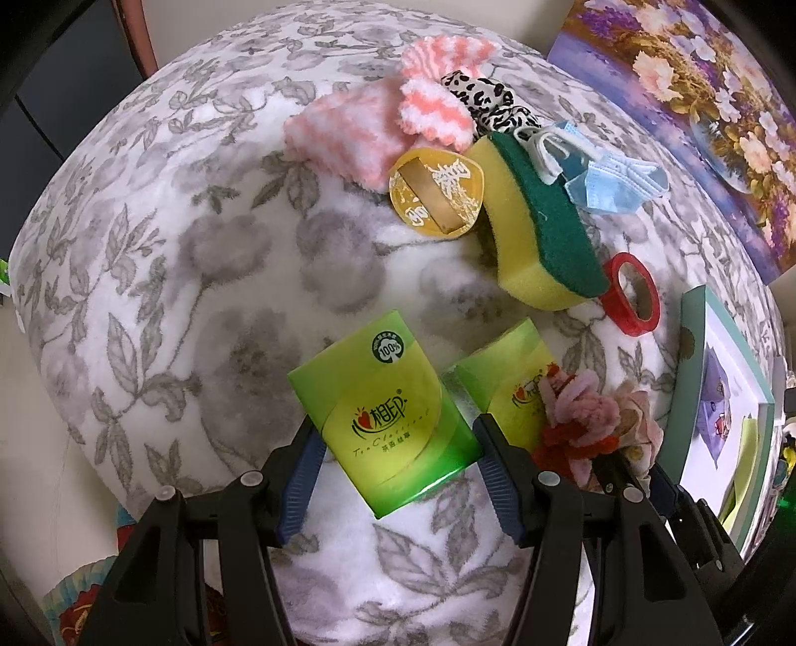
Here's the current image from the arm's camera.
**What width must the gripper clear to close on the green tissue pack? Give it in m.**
0.046 m

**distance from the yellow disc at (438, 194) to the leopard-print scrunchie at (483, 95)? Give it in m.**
0.074 m

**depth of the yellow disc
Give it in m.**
0.141 m

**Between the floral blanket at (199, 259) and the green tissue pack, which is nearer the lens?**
the green tissue pack

